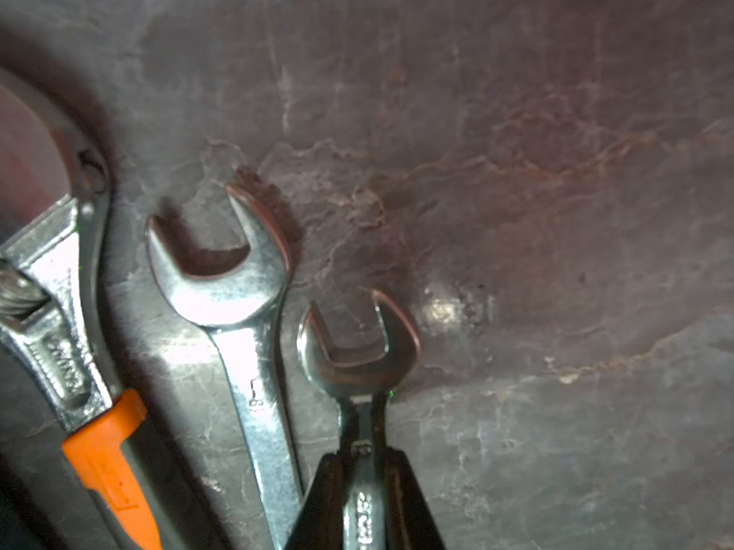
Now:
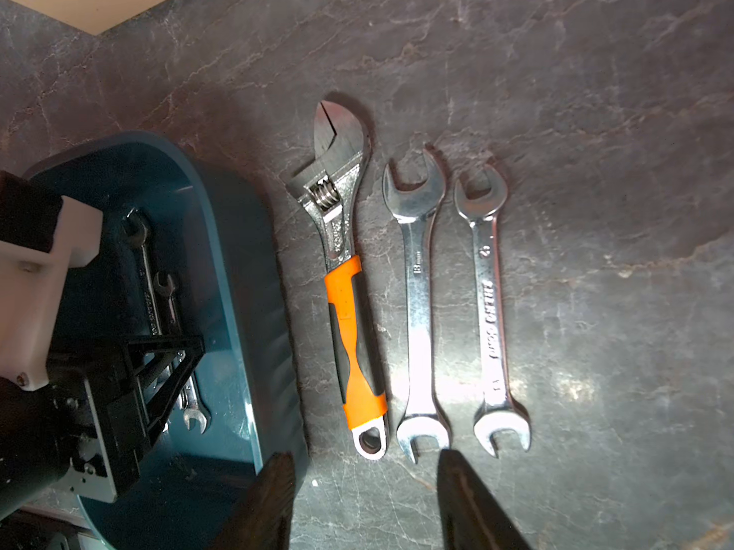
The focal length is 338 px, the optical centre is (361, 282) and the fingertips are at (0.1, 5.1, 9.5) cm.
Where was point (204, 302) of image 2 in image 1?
out of view
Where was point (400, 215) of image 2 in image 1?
[202, 321]
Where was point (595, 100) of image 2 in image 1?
[560, 108]
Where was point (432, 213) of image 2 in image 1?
[269, 310]
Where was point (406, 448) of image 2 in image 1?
out of view
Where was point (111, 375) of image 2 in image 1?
out of view
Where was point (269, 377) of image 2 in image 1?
out of view
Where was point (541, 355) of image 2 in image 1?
[454, 482]
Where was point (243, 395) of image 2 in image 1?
out of view
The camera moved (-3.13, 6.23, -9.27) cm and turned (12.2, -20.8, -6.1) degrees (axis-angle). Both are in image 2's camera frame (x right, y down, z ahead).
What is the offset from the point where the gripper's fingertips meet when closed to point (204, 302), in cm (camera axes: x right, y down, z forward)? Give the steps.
In image 1: out of view, so can't triangulate
Estimated depth ≈ 25.3 cm
Right of the camera = (x − centre x) × depth ÷ focal length = (204 − 361) × 25.3 ÷ 338 = -11.8 cm
Down from the camera = (y − centre y) × depth ÷ focal length = (302 − 282) × 25.3 ÷ 338 = 1.5 cm
From the fingertips = (right, down, depth) − fingertips = (-11.8, 1.5, 25.3) − (0.1, 5.1, 9.5) = (-11.9, -3.6, 15.8) cm
Would closing now pinch that exact spot? no
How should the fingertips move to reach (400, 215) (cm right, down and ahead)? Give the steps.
In image 1: (202, 321)
Lens distortion: small
Corrected for the turn = (202, 321) rotated by (-12.2, 20.8, 6.1) degrees = (325, 380)
Disparity in y = 380 − 215 = 165 px
Pixels from centre = 380 − 282 = 98 px
Depth = (focal length × move down − pixels from centre × move ahead) ÷ disparity = (338 × 6.23 − 98 × (-9.27)) ÷ 165 = (2105.74 − (-908.46)) ÷ 165 = 3014.2 ÷ 165 = 18.3 cm
Right of the camera ≈ 2.1 cm
Down from the camera ≈ -3.4 cm
From the fingertips = (right, down, depth) − fingertips = (2.1, -3.4, 18.3) − (0.1, 5.1, 9.5) = (2.0, -8.5, 8.8) cm
Would closing now pinch that exact spot? no
